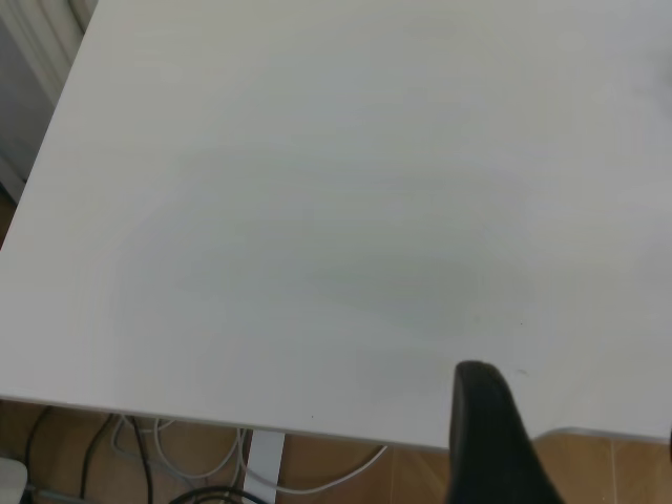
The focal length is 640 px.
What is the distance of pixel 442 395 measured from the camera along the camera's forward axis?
46.8 cm

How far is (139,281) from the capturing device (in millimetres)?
515

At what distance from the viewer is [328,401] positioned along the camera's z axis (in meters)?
0.47

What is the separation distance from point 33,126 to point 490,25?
2.527 feet

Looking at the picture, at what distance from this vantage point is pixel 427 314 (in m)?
0.50

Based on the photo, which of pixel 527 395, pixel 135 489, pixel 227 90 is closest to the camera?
pixel 527 395

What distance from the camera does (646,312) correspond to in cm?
49.3

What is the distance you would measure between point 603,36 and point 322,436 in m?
0.46

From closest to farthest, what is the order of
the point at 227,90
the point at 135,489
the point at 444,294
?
the point at 444,294 → the point at 227,90 → the point at 135,489

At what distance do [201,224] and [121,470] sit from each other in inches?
34.39

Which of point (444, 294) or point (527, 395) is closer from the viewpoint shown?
point (527, 395)

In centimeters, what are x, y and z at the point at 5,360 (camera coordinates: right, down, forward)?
(-25.4, 7.6, 48.9)

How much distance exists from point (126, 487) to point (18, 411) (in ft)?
0.94

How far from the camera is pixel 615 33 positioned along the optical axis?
2.027 ft

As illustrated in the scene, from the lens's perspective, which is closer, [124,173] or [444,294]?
[444,294]

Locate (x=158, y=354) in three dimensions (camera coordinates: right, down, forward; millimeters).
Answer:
(-140, 72, 488)

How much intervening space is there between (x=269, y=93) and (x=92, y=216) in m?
0.19

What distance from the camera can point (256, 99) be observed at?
0.59 metres

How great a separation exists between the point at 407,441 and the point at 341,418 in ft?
0.16

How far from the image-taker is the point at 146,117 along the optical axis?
58.7 cm

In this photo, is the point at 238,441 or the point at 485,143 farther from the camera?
the point at 238,441

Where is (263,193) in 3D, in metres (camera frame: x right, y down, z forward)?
(-0.069, -0.056, 0.548)

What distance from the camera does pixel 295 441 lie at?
1194 millimetres
